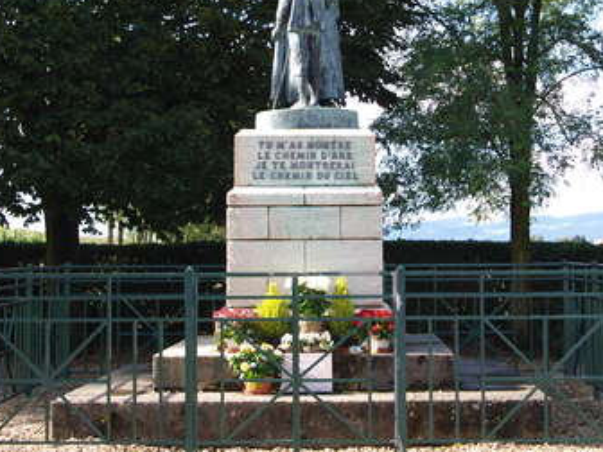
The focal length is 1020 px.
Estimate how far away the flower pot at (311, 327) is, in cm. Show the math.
Opposite edges: (298, 327), (324, 326)
Actual span ~ 24.3 cm
Apparent span = sqrt((324 - 298)**2 + (327 - 326)**2) = 26 px
Depth = focal length * actual span / apparent span = 1020 * 24.3 / 26 = 953.3 cm
